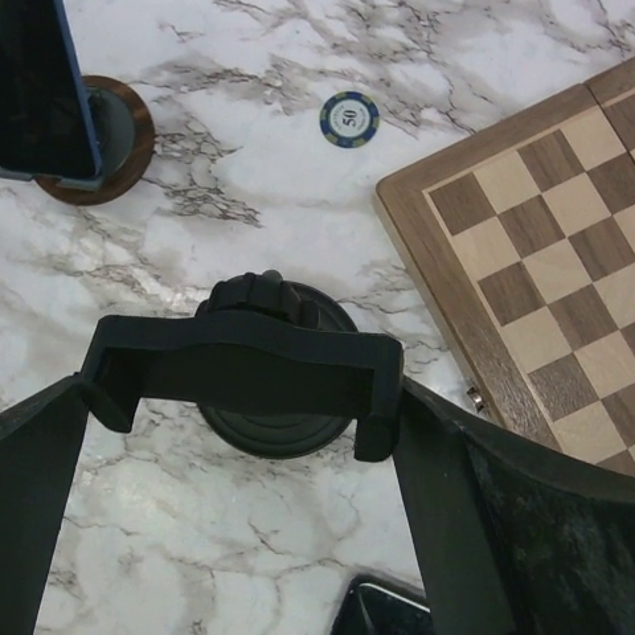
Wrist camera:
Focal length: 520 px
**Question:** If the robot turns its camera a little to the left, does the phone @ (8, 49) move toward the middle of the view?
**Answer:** yes

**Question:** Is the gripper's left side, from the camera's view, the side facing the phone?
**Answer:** yes

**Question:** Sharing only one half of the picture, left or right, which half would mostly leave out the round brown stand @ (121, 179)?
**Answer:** right

